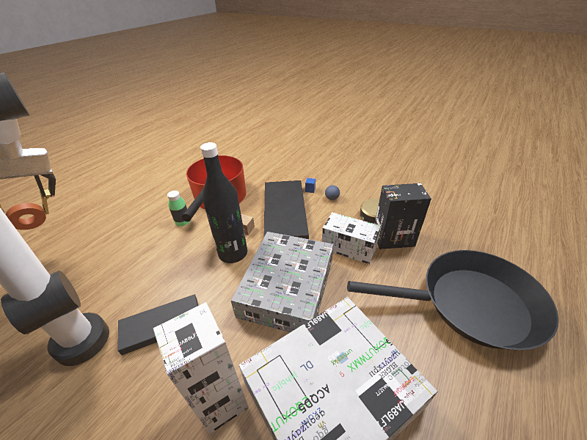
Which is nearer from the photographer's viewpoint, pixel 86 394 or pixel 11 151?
pixel 86 394

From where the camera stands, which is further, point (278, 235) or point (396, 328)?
point (278, 235)

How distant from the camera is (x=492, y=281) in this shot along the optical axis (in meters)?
0.69

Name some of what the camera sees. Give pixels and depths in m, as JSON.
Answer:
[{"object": "box", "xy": [351, 237], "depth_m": 0.716}, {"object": "bottle", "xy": [177, 207], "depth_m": 0.829}]

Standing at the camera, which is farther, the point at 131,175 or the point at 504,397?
the point at 131,175

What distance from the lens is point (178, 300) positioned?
2.159ft

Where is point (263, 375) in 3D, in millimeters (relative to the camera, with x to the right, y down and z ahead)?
(-48, 247, 484)

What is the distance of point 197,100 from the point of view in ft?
5.39

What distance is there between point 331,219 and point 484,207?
0.49 m

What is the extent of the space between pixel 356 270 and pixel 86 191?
918 mm

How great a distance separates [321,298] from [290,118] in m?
1.01

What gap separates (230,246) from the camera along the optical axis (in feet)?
2.37

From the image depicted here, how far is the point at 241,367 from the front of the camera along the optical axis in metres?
0.49

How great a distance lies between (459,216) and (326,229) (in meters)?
0.42

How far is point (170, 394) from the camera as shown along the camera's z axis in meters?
0.53

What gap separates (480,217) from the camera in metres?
0.86

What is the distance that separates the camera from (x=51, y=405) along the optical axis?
20.74 inches

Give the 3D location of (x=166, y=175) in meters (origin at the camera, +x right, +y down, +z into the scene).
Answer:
(-0.449, -0.157, 1.079)
